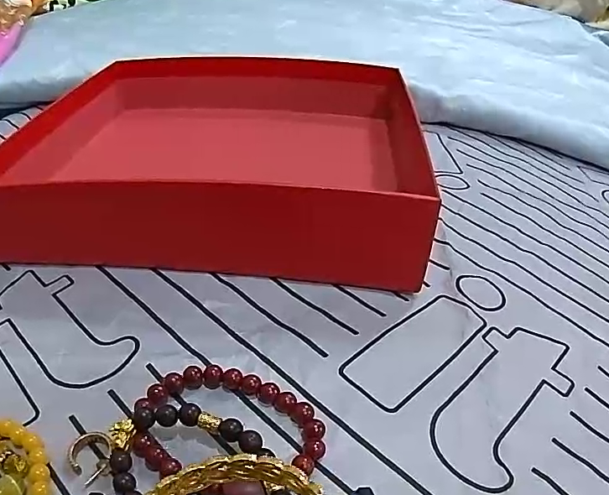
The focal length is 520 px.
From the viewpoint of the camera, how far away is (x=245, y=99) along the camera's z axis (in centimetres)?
43.1

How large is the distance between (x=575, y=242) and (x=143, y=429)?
27.3 cm

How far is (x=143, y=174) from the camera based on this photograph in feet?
1.09

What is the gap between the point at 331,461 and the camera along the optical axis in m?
0.17

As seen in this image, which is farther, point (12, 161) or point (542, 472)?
point (12, 161)

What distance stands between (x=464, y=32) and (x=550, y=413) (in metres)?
0.65

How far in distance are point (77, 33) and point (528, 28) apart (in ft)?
2.46

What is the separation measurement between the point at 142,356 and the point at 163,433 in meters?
0.04

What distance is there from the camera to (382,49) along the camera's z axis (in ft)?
1.70

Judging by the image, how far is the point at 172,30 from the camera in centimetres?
56.8

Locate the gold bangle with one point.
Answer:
[228,483]

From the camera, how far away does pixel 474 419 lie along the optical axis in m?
0.18

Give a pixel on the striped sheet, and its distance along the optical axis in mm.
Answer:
[605, 483], 161 mm

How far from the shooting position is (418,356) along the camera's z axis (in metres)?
0.21

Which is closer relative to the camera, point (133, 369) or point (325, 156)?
point (133, 369)

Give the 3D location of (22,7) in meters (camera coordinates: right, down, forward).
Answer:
(-0.388, -0.384, 0.635)

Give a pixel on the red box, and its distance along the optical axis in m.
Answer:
(194, 224), 0.228 m

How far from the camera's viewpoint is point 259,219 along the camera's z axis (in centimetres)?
22.3

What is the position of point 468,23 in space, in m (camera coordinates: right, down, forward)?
(0.272, -0.377, 0.772)

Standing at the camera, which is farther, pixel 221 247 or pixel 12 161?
pixel 12 161
